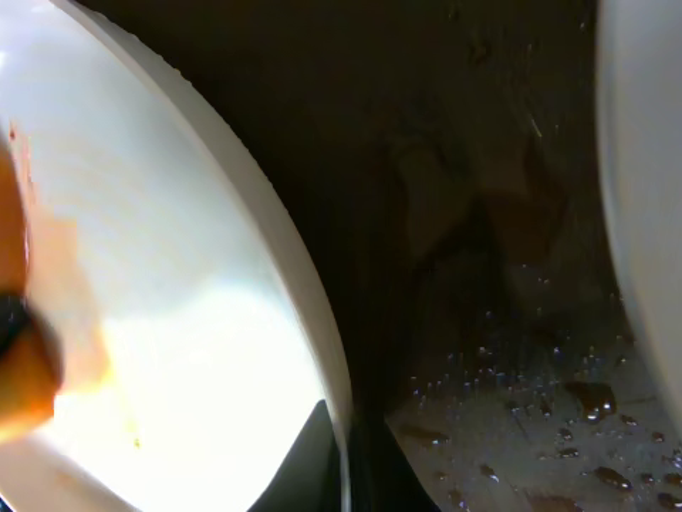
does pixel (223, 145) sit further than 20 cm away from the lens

no

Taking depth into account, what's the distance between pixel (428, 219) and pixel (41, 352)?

15.1 cm

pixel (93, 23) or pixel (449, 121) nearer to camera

pixel (449, 121)

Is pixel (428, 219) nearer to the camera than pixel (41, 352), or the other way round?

pixel (428, 219)

